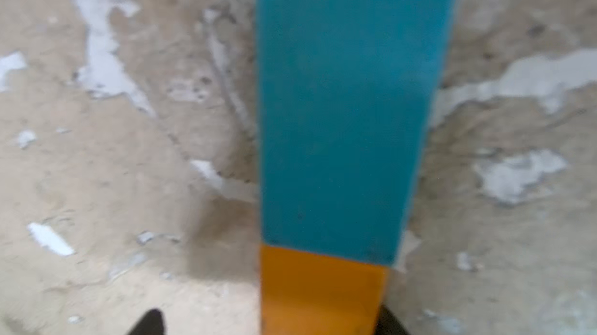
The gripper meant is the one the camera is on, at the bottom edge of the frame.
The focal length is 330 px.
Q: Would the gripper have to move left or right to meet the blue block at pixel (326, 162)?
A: right
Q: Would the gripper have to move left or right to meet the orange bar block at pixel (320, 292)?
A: right
